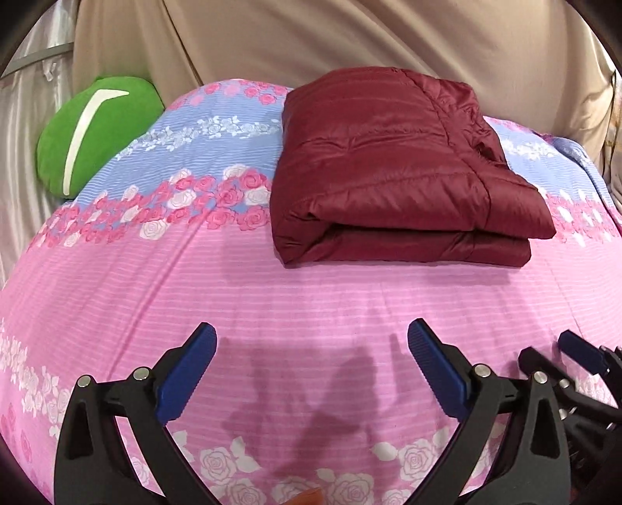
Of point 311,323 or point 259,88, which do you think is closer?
point 311,323

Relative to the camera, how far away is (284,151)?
0.660 feet

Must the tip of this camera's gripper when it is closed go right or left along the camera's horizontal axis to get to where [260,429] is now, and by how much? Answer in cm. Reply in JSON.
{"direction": "left", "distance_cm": 2.5}

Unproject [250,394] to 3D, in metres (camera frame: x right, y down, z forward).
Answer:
(-0.032, 0.078, 0.119)

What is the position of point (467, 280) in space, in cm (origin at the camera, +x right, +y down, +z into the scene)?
(12.5, 1.8, 15.9)

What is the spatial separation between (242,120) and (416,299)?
1.274ft

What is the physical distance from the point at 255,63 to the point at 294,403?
57.3 centimetres

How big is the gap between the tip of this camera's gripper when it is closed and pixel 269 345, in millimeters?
32

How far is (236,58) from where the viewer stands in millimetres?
378

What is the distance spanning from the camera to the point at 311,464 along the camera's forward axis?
9.0 cm

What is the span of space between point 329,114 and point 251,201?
0.116 metres

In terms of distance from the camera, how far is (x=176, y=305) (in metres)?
0.161

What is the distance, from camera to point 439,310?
0.147 meters

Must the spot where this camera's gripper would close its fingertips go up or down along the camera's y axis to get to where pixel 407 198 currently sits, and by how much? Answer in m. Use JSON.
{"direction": "up", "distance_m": 0.071}

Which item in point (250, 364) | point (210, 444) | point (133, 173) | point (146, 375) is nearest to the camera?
point (146, 375)

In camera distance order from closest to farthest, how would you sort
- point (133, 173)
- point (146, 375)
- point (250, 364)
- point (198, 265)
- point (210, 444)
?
point (146, 375) < point (210, 444) < point (250, 364) < point (198, 265) < point (133, 173)

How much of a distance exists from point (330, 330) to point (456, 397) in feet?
0.305

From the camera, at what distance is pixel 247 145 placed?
32.4 cm

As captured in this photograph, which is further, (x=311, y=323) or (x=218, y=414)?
(x=311, y=323)

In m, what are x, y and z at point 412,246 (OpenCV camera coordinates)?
(0.077, -0.008, 0.164)

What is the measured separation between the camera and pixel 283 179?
17.6 centimetres

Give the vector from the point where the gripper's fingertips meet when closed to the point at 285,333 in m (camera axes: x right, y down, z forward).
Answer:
(-0.013, 0.013, 0.016)

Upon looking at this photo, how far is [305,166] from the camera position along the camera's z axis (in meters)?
0.167

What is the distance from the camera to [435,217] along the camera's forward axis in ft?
0.466

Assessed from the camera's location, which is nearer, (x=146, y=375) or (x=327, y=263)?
(x=146, y=375)

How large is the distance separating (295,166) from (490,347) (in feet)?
0.634

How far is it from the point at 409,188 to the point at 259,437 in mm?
170
